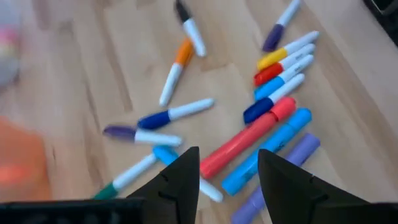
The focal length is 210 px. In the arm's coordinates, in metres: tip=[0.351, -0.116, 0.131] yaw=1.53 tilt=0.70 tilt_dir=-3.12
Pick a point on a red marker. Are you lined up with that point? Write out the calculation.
Red marker: at (248, 135)
Spot straight below the gripper: (228, 177)
Error right in the image ≈ 0.022 m
Error up in the image ≈ 0.042 m
Image right, in the arm's axes = (cos(yaw), sin(yaw)) = (cos(1.53), sin(1.53)) = (0.041, 0.999)
Image up, in the arm's axes = (-sin(yaw), cos(yaw)) = (-0.999, 0.041)
Move = error right · image right + error up · image up = 0.022 · (0.041, 0.999) + 0.042 · (-0.999, 0.041) = (-0.041, 0.024) m
Target = tip + move = (0.351, -0.116) + (-0.041, 0.024) = (0.310, -0.092) m
Distance to move = √((-0.041)² + 0.024²) = 0.048 m
Lined up (within 0.02 m)? 0.048 ≥ 0.02, so no
